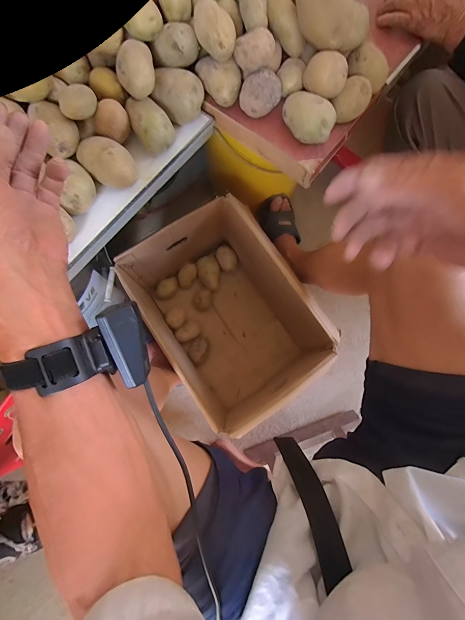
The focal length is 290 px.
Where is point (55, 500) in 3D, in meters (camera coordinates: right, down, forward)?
(-0.126, 0.136, 0.210)

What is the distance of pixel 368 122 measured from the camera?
2.352ft

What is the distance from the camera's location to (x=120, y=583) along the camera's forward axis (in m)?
0.208

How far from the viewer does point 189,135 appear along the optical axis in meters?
0.470

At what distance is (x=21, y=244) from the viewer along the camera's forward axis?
213 millimetres

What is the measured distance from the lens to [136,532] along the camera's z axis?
226 millimetres

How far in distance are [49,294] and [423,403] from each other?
1.346 ft

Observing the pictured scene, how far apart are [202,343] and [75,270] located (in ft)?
1.274

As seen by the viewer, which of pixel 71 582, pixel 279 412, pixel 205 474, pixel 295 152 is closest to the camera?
pixel 71 582

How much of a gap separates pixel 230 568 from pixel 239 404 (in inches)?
17.97

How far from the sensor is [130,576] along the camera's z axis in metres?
0.212

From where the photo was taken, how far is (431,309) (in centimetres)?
33.2

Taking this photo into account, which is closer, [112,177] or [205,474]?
[205,474]

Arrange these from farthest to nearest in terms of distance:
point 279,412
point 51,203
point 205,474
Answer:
point 279,412 > point 205,474 > point 51,203

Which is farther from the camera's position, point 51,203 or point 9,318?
point 51,203

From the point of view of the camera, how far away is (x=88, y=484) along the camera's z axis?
0.701 ft

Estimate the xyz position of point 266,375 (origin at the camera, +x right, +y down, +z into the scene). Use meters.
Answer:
(0.089, 0.173, 0.776)

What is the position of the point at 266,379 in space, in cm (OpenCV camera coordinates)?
(8.9, 18.3, 77.4)

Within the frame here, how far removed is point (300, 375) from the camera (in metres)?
0.776

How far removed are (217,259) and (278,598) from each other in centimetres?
66.3

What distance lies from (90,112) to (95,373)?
0.365 m

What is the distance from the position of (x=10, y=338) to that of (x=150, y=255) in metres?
0.463

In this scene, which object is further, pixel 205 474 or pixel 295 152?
pixel 295 152
